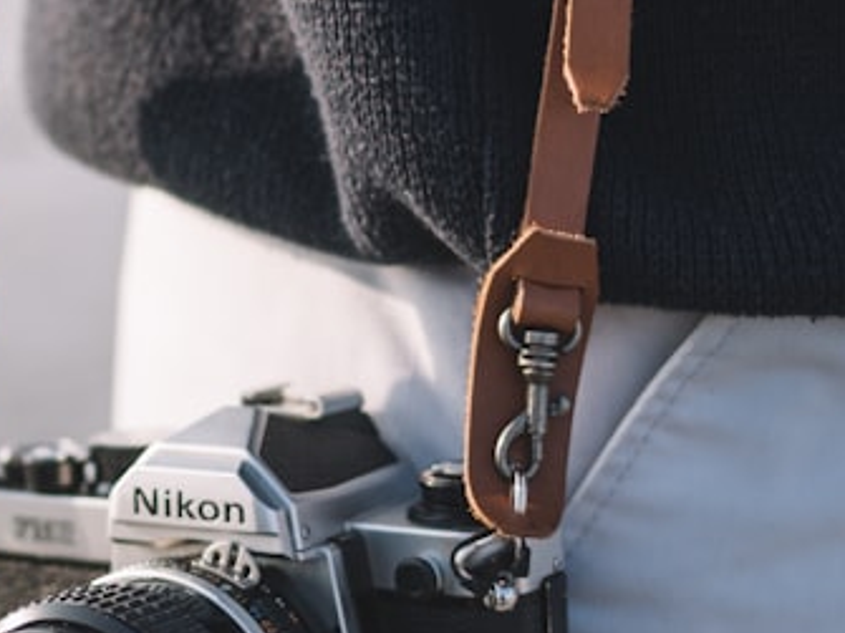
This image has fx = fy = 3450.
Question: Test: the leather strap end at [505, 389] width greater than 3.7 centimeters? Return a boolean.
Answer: False

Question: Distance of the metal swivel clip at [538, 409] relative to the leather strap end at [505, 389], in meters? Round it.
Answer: 0.01 meters

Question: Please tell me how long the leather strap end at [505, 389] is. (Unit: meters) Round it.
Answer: It measures roughly 0.06 meters.

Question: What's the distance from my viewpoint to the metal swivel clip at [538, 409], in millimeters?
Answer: The metal swivel clip at [538, 409] sits about 707 millimeters away.

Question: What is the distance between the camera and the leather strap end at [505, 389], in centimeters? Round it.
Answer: The leather strap end at [505, 389] sits about 71 centimeters away.

